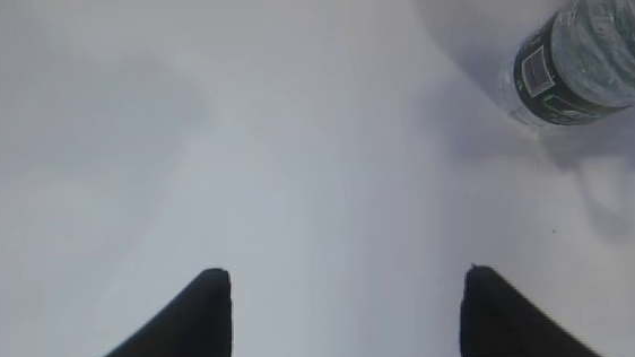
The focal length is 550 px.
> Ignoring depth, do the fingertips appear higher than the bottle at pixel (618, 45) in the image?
No
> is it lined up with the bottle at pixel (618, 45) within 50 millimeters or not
No
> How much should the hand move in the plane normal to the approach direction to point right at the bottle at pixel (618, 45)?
Right 111 millimeters, up 36 millimeters
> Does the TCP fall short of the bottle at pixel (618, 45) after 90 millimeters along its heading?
Yes
